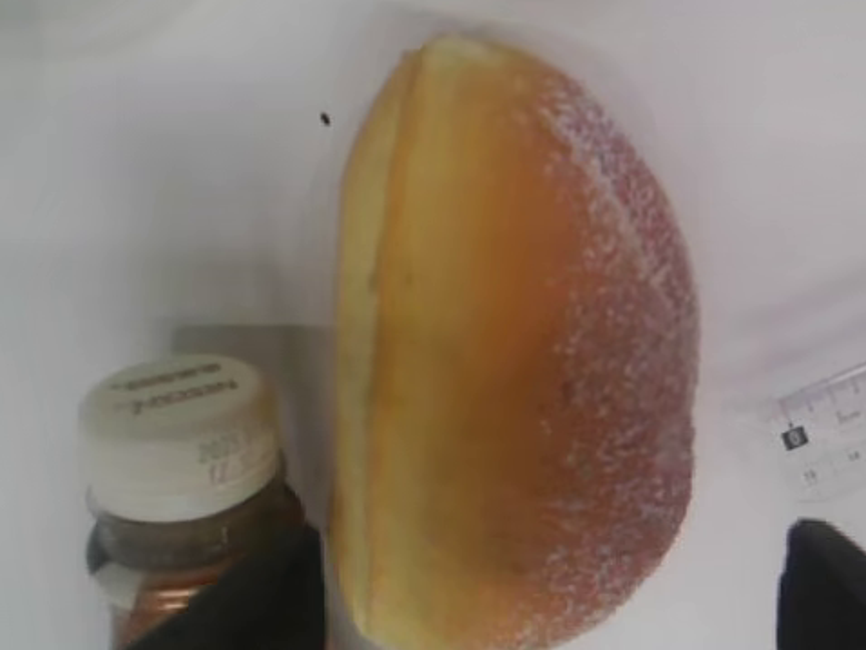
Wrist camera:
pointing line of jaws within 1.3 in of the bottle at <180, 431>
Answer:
no
